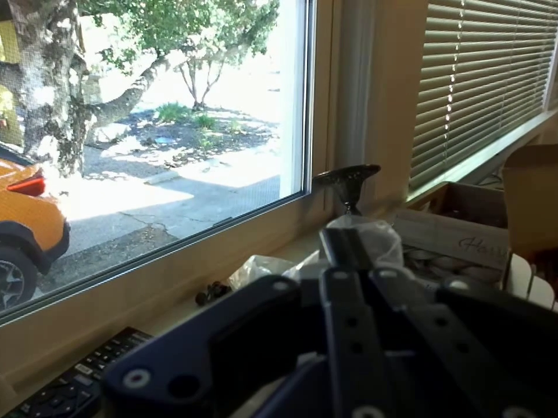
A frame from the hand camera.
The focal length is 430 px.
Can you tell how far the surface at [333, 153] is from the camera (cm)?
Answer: 63.5 centimetres
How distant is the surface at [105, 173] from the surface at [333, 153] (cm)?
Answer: 34.7 centimetres
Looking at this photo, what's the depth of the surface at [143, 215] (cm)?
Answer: 43.0 centimetres
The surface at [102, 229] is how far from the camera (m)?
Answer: 0.395 metres
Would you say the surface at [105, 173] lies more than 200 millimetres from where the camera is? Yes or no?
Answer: yes
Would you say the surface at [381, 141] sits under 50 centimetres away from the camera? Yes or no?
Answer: no
